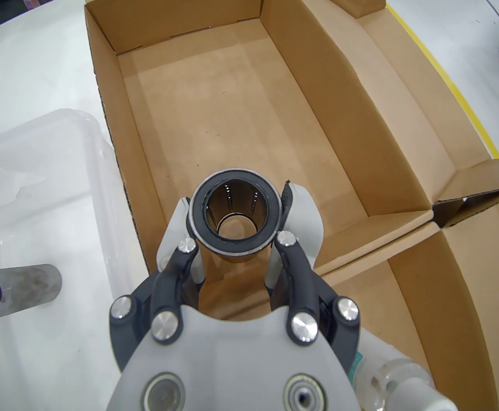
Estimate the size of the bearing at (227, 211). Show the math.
Physical size: about 5.2 cm
Edge pixels: (189, 208), (280, 217)
Size in the image = sqrt((280 - 189)^2 + (217 - 208)^2) = 91 px
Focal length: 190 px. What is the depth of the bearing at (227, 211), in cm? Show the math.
Depth = focal length * physical size / size in the image = 190 * 5.2 / 91 = 10.9 cm
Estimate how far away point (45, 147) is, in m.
0.117
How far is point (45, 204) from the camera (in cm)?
17.8
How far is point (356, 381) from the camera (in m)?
0.097
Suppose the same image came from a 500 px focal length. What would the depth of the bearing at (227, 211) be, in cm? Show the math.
Depth = focal length * physical size / size in the image = 500 * 5.2 / 91 = 28.6 cm
